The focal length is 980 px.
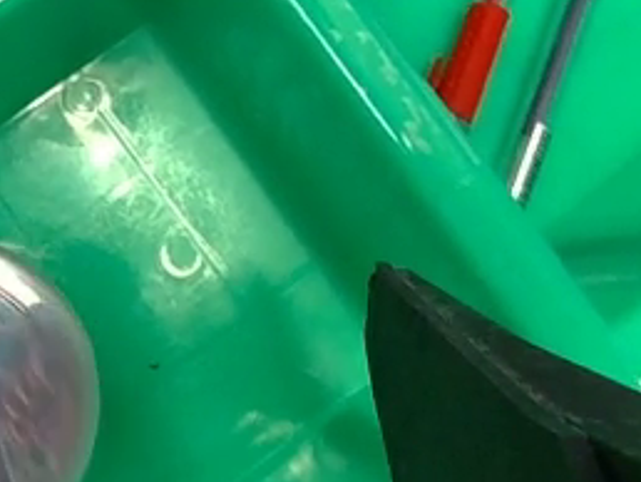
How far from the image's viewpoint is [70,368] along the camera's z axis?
16.6cm

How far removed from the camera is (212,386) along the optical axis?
0.22 metres

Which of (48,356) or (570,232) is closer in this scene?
(48,356)

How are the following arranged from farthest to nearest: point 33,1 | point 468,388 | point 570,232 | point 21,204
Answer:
point 570,232 → point 21,204 → point 33,1 → point 468,388

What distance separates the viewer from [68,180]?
217mm

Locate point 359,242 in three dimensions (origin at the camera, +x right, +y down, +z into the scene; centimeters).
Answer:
(0.7, 0.0, 20.1)

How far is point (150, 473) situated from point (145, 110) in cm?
8.2

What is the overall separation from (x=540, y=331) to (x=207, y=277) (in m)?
0.09

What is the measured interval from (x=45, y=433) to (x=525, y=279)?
8.2 centimetres

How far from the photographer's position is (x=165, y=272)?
0.22 m

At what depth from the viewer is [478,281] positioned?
0.16 m

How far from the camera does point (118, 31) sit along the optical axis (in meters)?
0.21

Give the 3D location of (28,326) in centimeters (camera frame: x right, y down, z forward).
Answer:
(-5.0, 1.5, 16.3)

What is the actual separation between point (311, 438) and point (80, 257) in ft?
0.22

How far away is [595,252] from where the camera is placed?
0.702 feet

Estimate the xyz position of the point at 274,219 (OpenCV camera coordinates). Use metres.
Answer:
(-0.011, -0.005, 0.228)

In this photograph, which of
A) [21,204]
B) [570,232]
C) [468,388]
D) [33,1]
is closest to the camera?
[468,388]

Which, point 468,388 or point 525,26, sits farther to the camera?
point 525,26

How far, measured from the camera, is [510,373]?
0.10 metres

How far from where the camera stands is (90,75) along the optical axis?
0.22 meters

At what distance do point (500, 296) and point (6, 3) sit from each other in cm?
9.0

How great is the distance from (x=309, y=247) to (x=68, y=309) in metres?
0.07

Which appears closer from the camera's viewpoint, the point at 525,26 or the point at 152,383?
the point at 152,383
